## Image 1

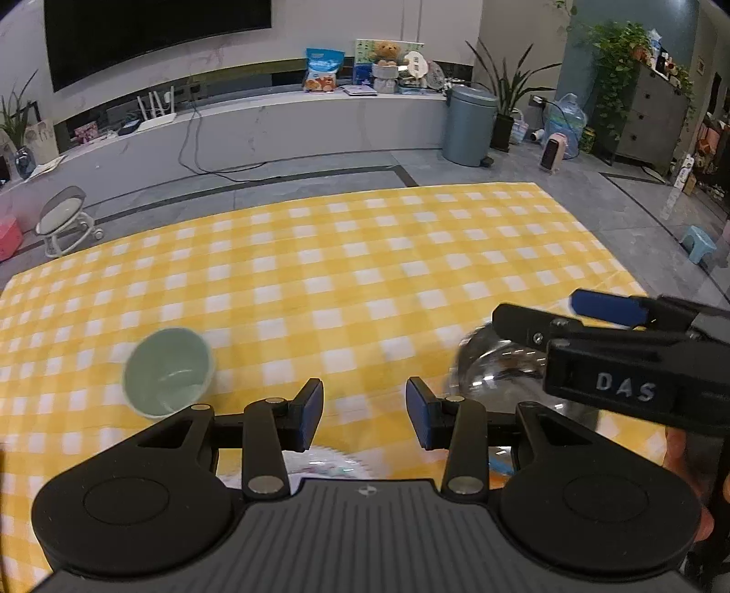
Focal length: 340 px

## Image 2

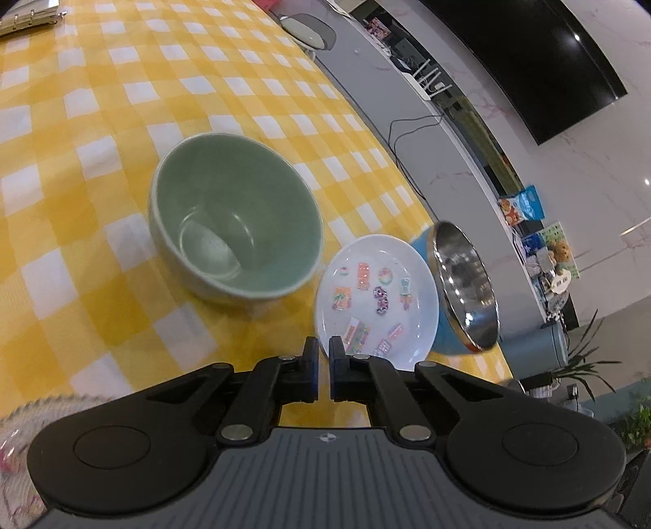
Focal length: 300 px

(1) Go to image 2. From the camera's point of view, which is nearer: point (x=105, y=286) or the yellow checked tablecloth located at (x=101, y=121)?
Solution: point (x=105, y=286)
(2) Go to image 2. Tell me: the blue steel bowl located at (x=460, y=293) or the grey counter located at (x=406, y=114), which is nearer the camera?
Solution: the blue steel bowl
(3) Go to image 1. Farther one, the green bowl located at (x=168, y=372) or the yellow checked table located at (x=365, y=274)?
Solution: the yellow checked table
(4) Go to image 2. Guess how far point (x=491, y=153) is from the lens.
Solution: about 1370 millimetres
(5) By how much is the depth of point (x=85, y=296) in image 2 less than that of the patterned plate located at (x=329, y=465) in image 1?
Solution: 126 millimetres
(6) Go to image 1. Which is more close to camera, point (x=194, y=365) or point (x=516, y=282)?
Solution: point (x=194, y=365)
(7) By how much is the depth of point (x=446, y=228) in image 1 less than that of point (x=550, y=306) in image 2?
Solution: 888 millimetres
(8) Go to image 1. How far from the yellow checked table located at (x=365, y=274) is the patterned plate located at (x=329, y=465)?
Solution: about 237 millimetres
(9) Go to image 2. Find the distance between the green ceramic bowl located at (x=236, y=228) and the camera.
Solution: about 182 millimetres
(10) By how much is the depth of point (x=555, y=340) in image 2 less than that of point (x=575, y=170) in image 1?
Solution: 550 millimetres
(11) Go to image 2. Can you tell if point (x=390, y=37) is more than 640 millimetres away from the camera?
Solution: yes
